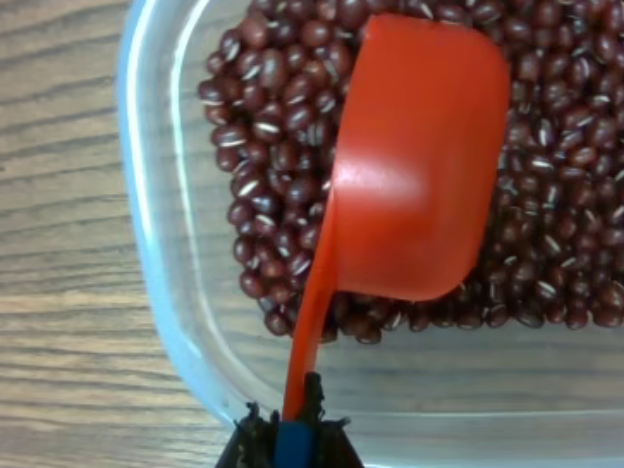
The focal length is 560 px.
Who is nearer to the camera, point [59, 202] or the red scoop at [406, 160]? red scoop at [406, 160]
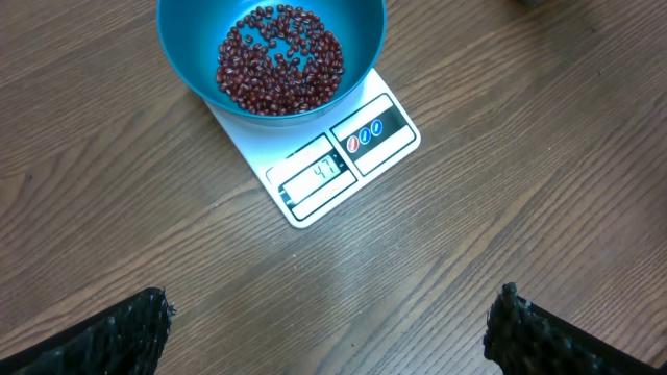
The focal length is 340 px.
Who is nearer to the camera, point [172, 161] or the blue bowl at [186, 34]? blue bowl at [186, 34]
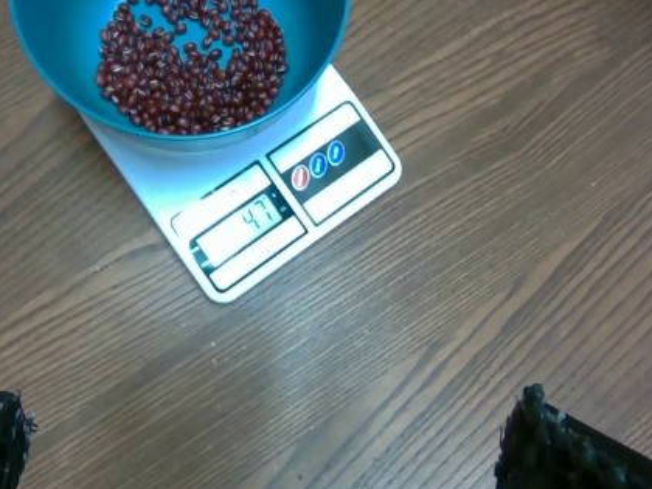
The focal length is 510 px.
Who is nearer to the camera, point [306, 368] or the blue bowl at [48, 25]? blue bowl at [48, 25]
